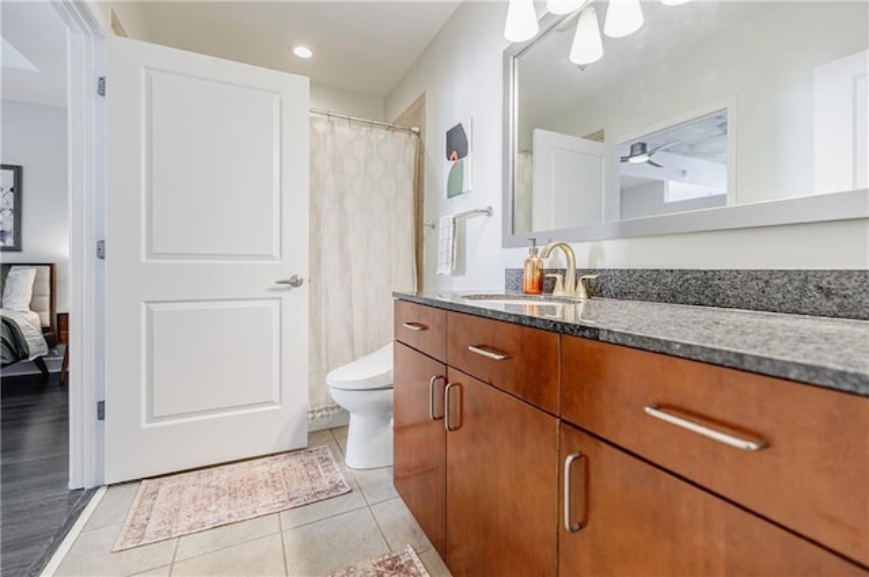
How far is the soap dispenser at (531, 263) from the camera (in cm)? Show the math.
Edges: (535, 238), (532, 295)
Actual size ~ 21.8 cm
Size in the image = sqrt((535 - 532)**2 + (295 - 238)**2) = 57 px
Focal length ~ 400 px
Depth = focal length * actual size / size in the image = 400 * 21.8 / 57 = 153.0 cm
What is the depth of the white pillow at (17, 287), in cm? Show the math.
Edges: (22, 266), (15, 311)
Actual size ~ 37.0 cm
Size in the image = sqrt((22 - 15)**2 + (311 - 266)**2) = 46 px
Depth = focal length * actual size / size in the image = 400 * 37.0 / 46 = 321.7 cm
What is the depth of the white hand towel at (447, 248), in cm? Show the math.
Edges: (448, 215), (445, 275)
Actual size ~ 32.0 cm
Size in the image = sqrt((448 - 445)**2 + (275 - 215)**2) = 60 px
Depth = focal length * actual size / size in the image = 400 * 32.0 / 60 = 213.3 cm
